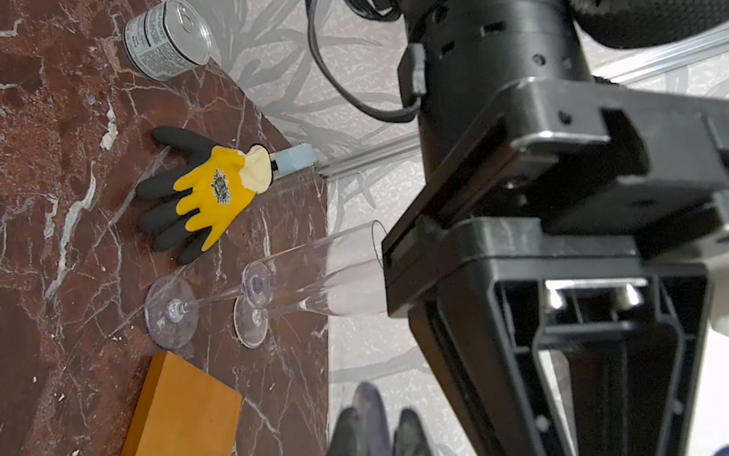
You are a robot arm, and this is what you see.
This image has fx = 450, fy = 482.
Distance of the spot at pixel (614,332) from the lens?
Answer:
Approx. 11.1 centimetres
What's the depth of the spot at pixel (130,419) in this frame?
Answer:
Approx. 42.6 centimetres
Distance of the spot at pixel (155,241) from camera < 110 centimetres?
Answer:
Yes
Tell me the distance from the viewpoint to the spot at pixel (673,30).
Answer:
Approx. 13.9 centimetres
What distance separates the spot at pixel (47,25) from the camera?
Answer:
Approx. 41.6 centimetres
